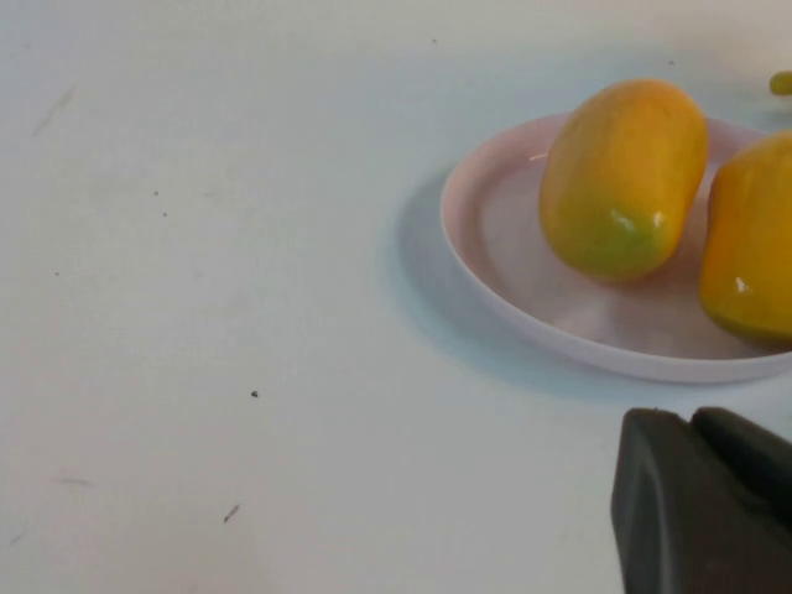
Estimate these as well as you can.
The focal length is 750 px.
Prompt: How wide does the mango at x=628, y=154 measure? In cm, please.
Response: 6.3 centimeters

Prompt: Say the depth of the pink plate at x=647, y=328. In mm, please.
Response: 306 millimeters

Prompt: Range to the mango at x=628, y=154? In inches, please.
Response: 11.4 inches

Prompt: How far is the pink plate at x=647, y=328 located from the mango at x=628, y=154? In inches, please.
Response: 2.8 inches

